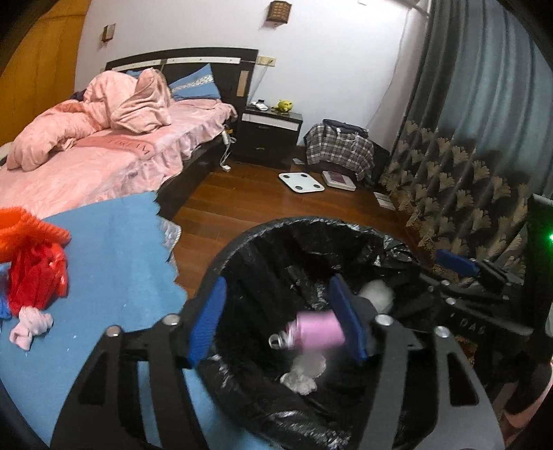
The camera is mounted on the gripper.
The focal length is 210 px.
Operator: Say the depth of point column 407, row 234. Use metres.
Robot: Around 1.401 metres.
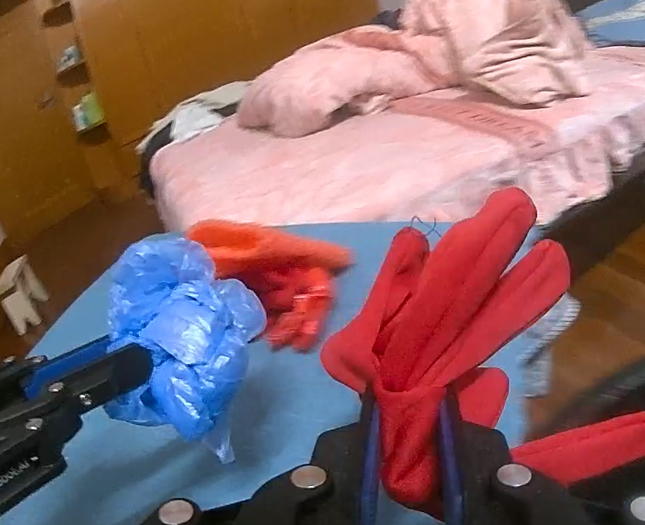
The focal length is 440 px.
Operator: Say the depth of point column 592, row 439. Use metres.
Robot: Around 0.098 metres.
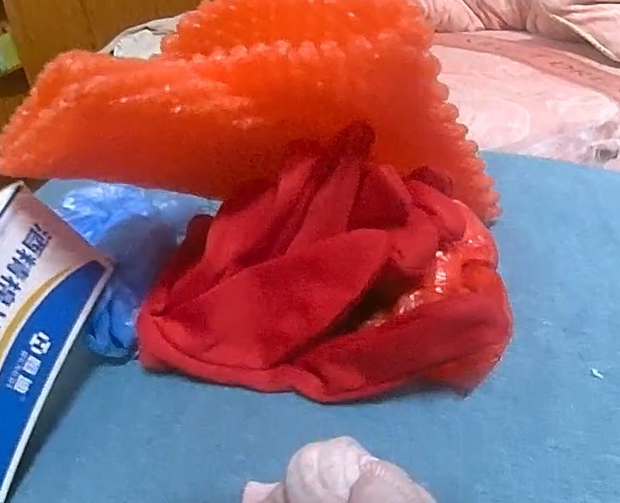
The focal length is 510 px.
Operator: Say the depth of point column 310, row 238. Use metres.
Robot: Around 0.173 metres.
